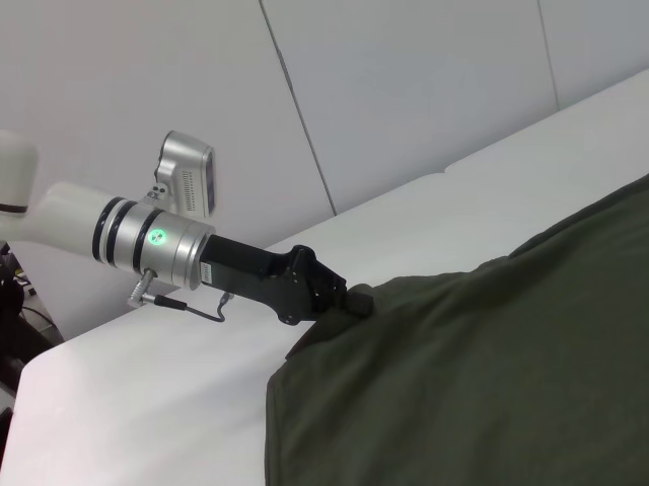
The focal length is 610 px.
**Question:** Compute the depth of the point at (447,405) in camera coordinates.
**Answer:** It's about 419 millimeters away.

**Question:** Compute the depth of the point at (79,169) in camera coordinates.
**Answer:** It's about 763 millimeters away.

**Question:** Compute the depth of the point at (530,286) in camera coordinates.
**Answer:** It's about 515 millimeters away.

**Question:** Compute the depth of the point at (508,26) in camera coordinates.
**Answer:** It's about 896 millimeters away.

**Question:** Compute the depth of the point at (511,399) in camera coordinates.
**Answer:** It's about 403 millimeters away.

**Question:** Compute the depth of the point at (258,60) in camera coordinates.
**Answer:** It's about 796 millimeters away.

